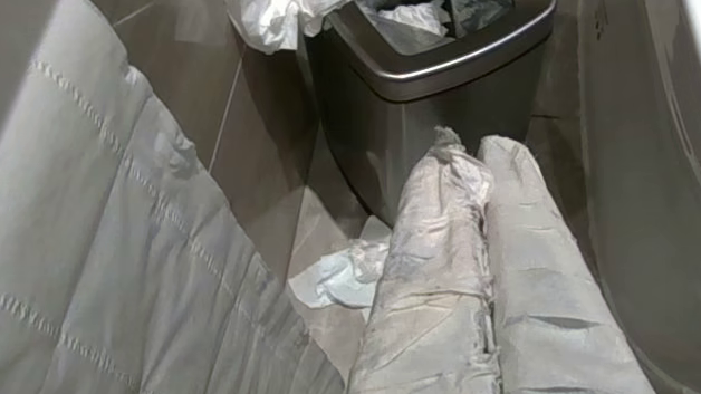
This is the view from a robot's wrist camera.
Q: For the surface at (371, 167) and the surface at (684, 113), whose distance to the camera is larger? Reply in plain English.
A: The surface at (371, 167) lies farther out.
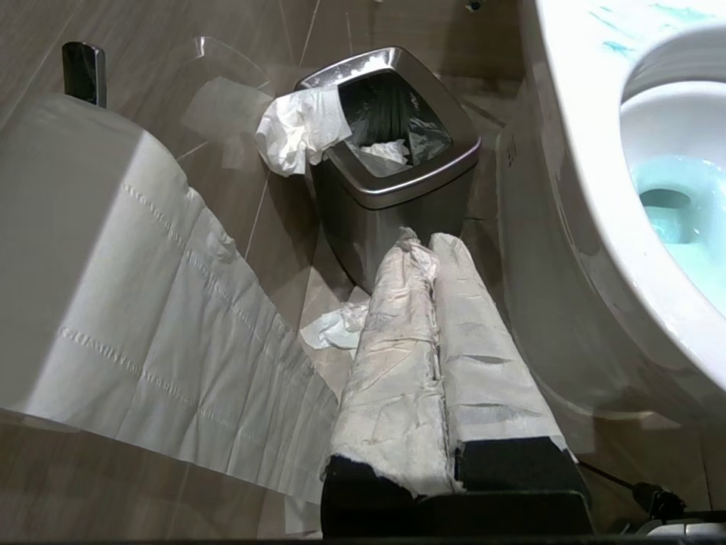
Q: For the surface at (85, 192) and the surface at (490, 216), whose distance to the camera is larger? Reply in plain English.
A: The surface at (490, 216) lies farther out.
